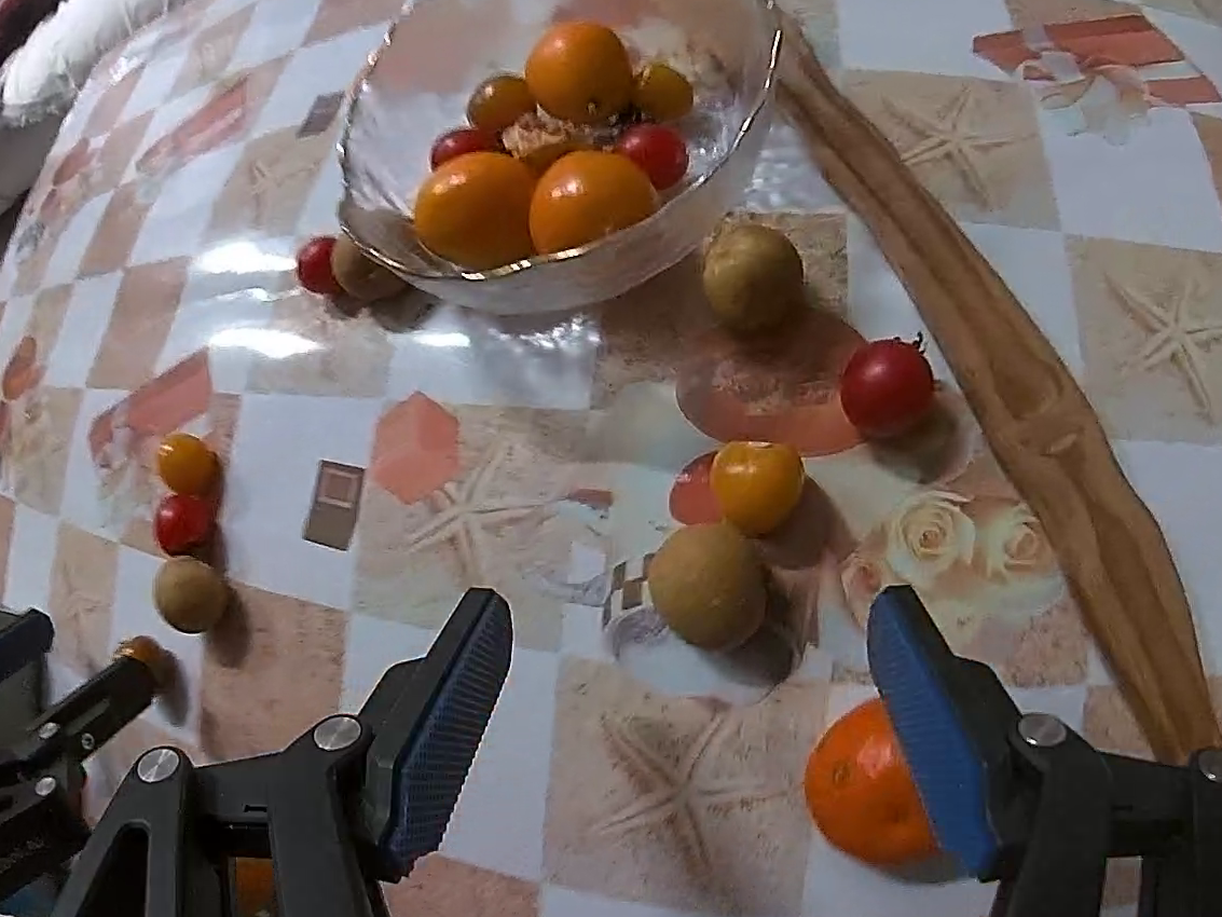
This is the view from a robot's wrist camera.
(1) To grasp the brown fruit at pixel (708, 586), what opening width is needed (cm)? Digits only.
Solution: 2.8
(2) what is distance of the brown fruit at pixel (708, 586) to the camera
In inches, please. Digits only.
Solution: 5.3
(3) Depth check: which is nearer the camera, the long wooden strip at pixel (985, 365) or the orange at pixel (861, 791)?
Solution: orange
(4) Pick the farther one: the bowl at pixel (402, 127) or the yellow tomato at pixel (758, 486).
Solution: bowl
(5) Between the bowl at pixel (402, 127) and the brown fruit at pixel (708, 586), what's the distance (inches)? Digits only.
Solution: 6.4
